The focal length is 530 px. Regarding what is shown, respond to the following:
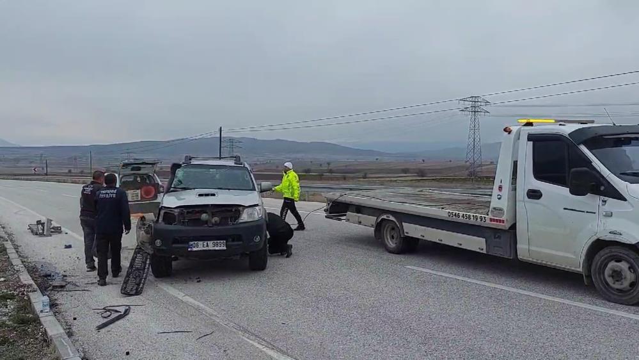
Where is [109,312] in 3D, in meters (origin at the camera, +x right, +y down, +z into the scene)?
(-2.51, 1.58, 6.40)

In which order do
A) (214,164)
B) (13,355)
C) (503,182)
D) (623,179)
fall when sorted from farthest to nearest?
(214,164) → (503,182) → (623,179) → (13,355)

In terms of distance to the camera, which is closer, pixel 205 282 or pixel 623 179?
pixel 623 179

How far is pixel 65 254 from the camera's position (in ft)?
34.1

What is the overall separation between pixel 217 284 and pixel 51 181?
56.2 m

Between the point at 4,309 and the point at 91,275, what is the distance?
203 cm

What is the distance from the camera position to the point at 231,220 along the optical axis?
8.07m

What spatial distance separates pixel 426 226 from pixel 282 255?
2683mm

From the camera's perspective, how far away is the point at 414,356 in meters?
4.79

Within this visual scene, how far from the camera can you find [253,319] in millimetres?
5992

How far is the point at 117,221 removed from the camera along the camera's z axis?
7973mm

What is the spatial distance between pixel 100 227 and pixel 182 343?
3.36 meters

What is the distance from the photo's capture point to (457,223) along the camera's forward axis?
8.32 metres

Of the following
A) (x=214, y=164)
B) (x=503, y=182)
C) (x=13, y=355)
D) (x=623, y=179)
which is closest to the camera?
(x=13, y=355)

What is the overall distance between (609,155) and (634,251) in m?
1.22

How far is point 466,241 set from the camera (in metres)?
8.14

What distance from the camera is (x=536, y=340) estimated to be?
517 cm

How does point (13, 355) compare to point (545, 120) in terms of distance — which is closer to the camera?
point (13, 355)

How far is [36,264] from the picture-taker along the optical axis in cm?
930

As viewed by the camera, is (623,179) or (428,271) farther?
(428,271)

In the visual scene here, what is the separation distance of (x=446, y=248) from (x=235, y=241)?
4389 millimetres

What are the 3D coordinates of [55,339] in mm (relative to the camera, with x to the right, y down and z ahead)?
(-2550, 1541, 5156)

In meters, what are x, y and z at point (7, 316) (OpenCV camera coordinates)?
(-3.59, 1.57, 6.15)
